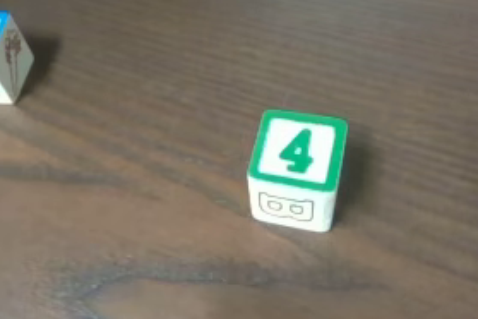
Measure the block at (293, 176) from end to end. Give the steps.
True size ~ 4.1 cm
Opposite edges: (285, 224), (305, 113)
Size in pixels = sqrt((305 - 285)**2 + (224 - 113)**2) = 113 px
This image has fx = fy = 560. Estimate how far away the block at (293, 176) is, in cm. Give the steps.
Depth = focal length * true size / size in pixels = 560 * 4.1 / 113 = 20.3 cm
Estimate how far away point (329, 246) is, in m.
0.201
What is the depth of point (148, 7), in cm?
27.9
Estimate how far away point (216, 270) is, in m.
0.203
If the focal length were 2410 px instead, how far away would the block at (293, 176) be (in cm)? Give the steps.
Depth = focal length * true size / size in pixels = 2410 * 4.1 / 113 = 87.4 cm
